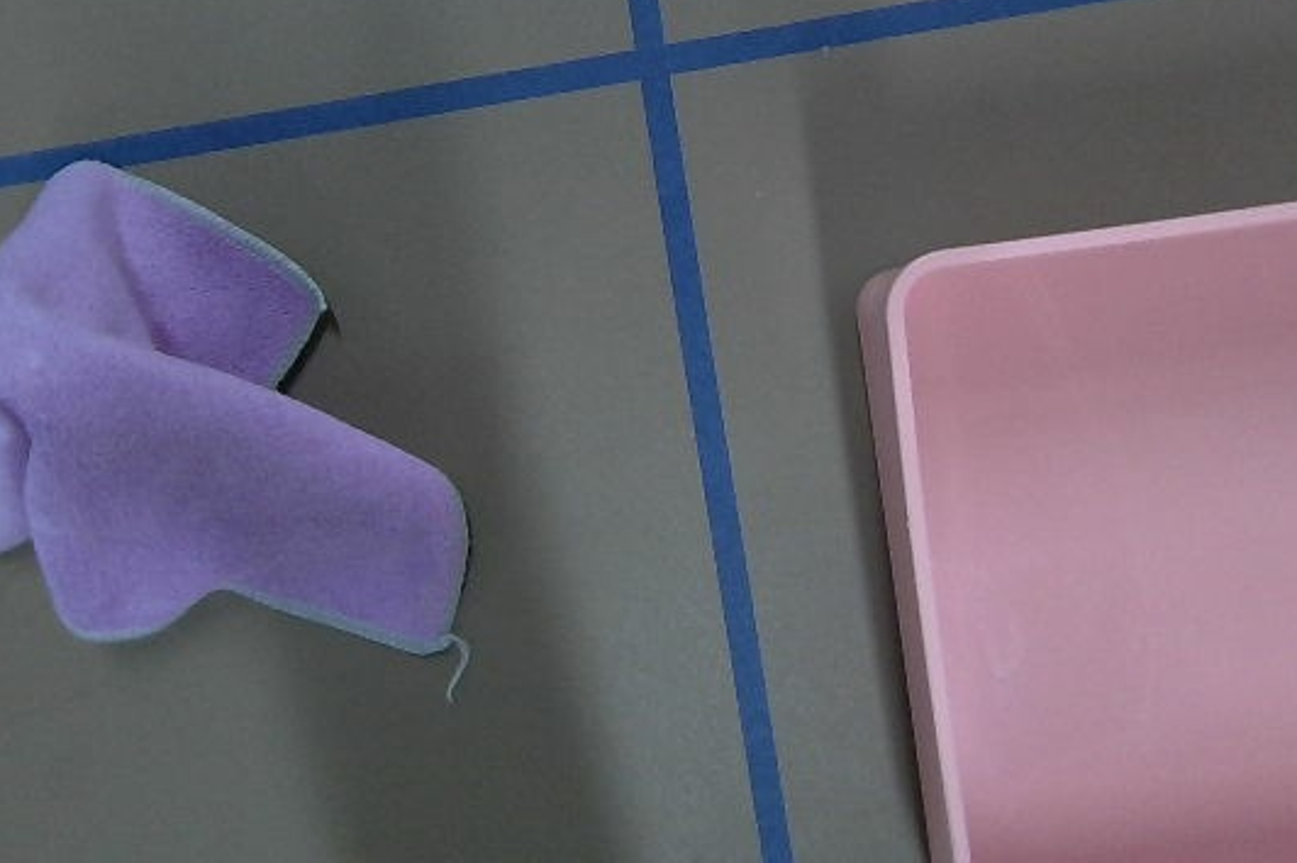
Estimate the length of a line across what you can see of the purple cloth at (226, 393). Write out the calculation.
Physical span ≈ 12.4 cm
Edge pixels: (178, 615), (259, 243)
Span in pixels = √((259 - 178)² + (615 - 243)²) = 381 px
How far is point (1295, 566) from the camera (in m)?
0.365
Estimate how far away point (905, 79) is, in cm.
37.0
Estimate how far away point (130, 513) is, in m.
0.332
